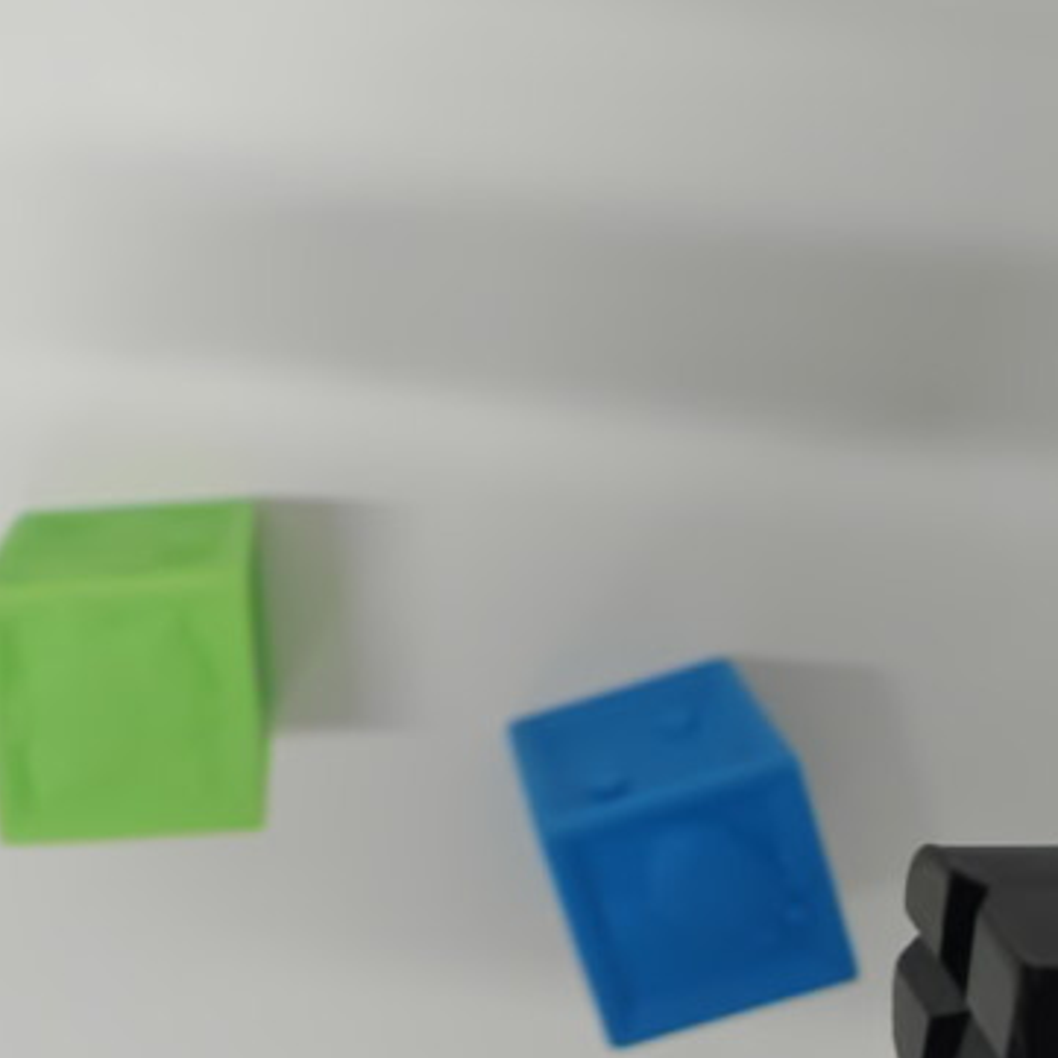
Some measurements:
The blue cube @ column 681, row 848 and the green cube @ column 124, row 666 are 0.12 meters apart.
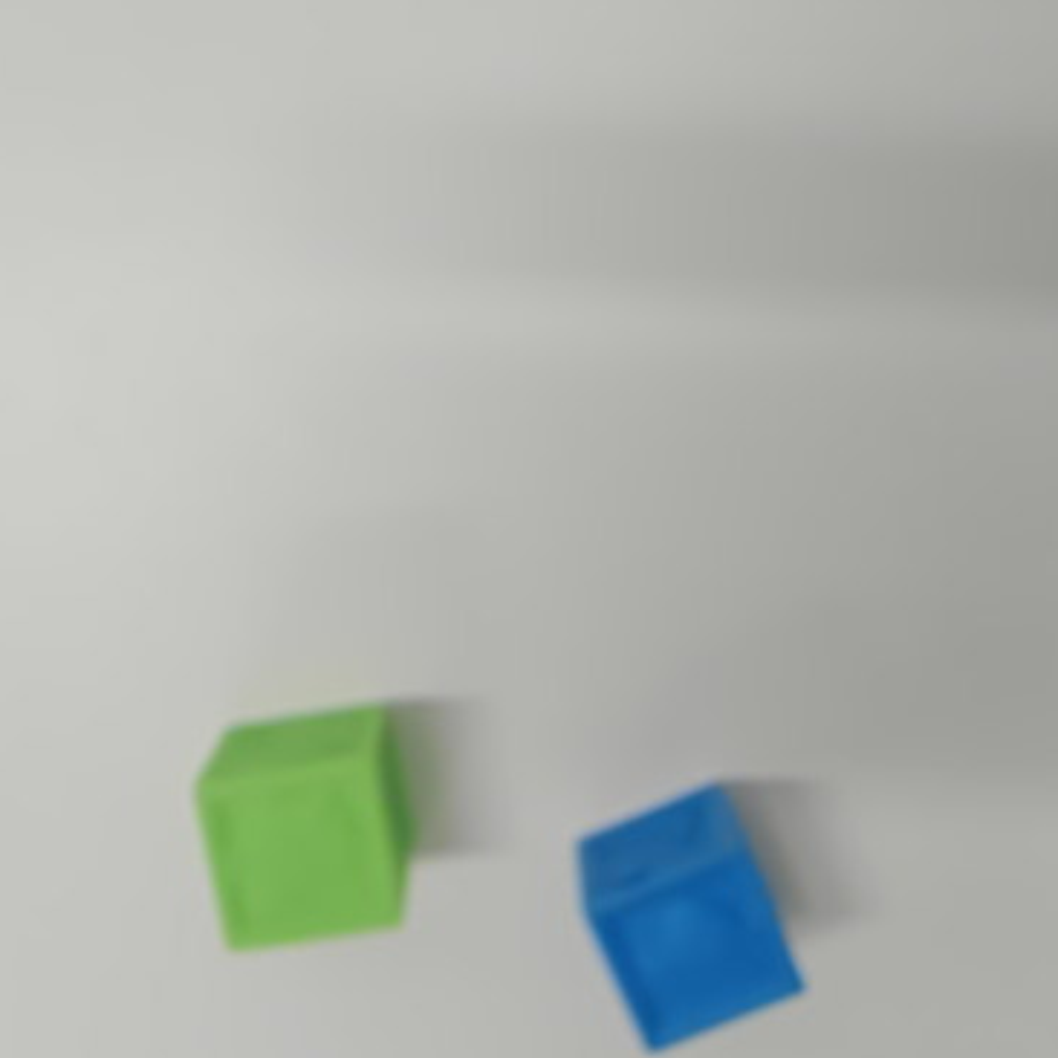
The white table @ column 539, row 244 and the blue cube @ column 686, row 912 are 0.21 meters apart.
